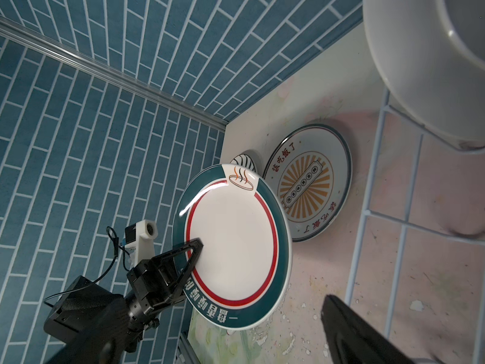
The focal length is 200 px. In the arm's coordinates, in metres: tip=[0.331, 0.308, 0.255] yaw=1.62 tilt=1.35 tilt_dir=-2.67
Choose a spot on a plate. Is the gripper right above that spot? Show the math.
Plate: pixel (228, 211)
Where the gripper would land: (446, 326)
Offset right in the image ~ -0.121 m
Offset up in the image ~ 0.134 m
Image right, in the arm's axes = (cos(yaw), sin(yaw)) = (cos(1.62), sin(1.62)) = (-0.049, 0.999)
Image up, in the arm's axes = (-sin(yaw), cos(yaw)) = (-0.999, -0.049)
Move = offset right * image right + offset up * image up = -0.121 * (-0.049, 0.999) + 0.134 * (-0.999, -0.049) = (-0.128, -0.127) m
New position = tip + move = (0.331, 0.308) + (-0.128, -0.127) = (0.203, 0.181) m
Length of the move = sqrt((-0.128)**2 + (-0.127)**2) = 0.180 m
Lined up (within 0.02 m)? 0.180 >= 0.02, so no
